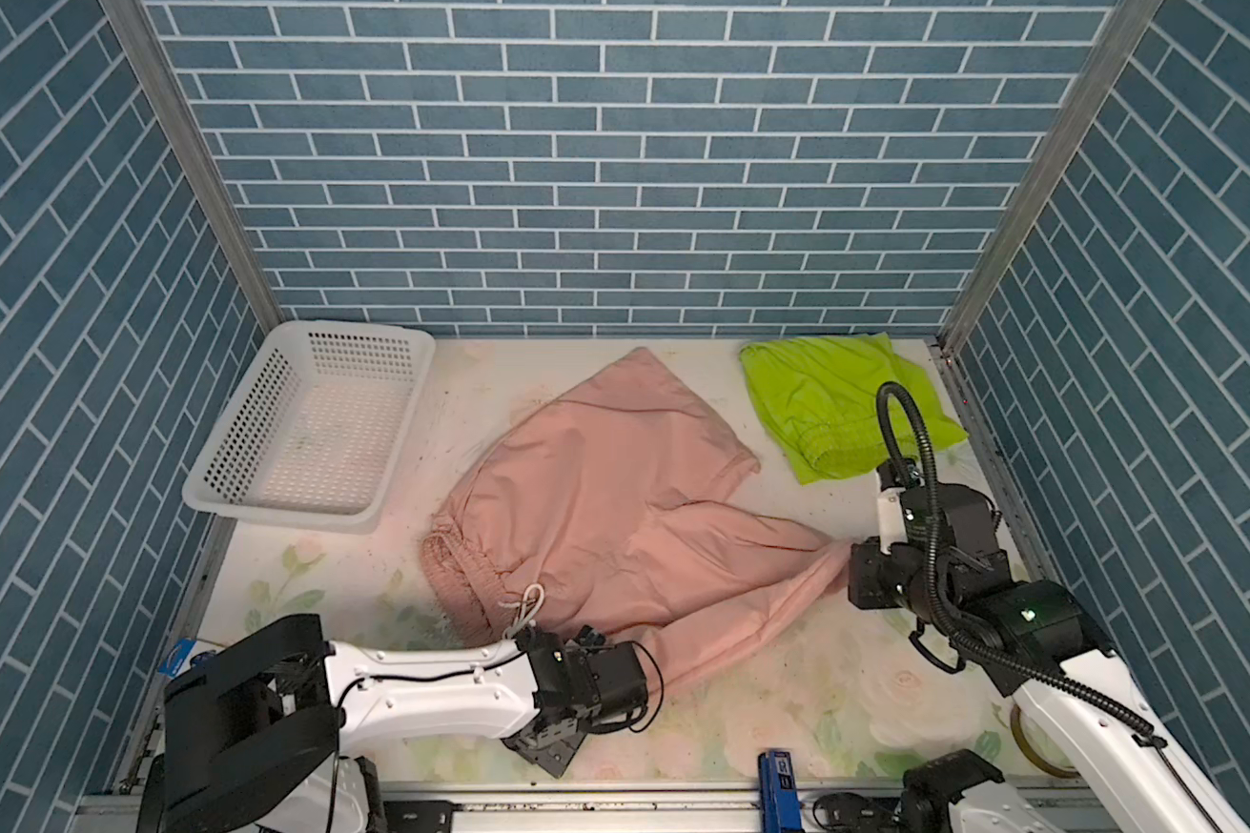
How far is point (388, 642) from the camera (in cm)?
90.1
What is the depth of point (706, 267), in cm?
116.5
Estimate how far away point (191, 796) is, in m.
0.421
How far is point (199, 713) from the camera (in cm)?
44.9
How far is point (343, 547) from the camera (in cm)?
99.0
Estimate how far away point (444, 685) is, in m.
0.510
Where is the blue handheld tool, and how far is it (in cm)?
(777, 772), 76.6 cm
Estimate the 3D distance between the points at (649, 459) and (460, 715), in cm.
57.9
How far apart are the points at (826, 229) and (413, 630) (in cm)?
85.4
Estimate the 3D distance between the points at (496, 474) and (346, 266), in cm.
44.7
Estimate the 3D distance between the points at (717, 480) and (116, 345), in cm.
80.1
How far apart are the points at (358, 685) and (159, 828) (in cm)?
47.2
